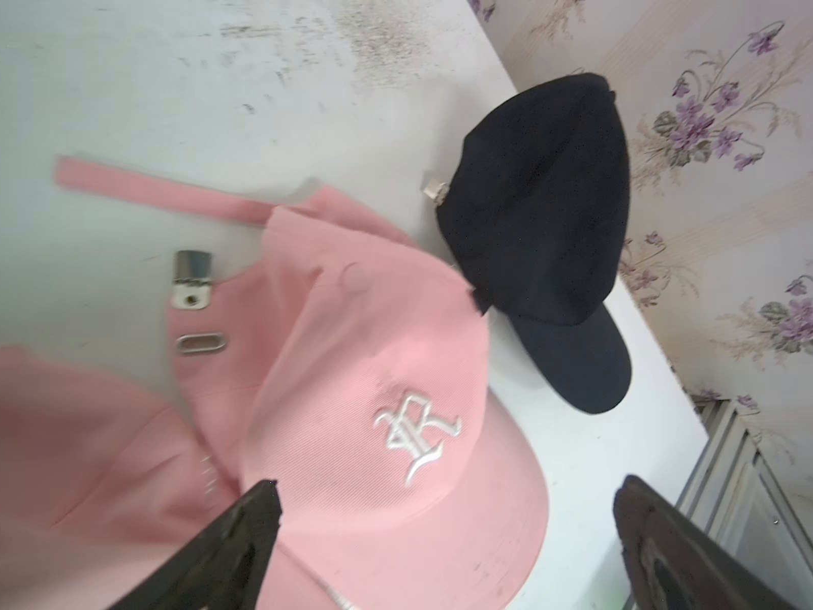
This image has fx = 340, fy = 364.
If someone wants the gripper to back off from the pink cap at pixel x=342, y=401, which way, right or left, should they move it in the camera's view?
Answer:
right
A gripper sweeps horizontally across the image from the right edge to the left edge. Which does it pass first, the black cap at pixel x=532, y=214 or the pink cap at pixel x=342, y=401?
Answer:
the black cap
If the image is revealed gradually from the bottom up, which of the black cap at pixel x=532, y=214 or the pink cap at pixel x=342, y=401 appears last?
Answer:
the black cap
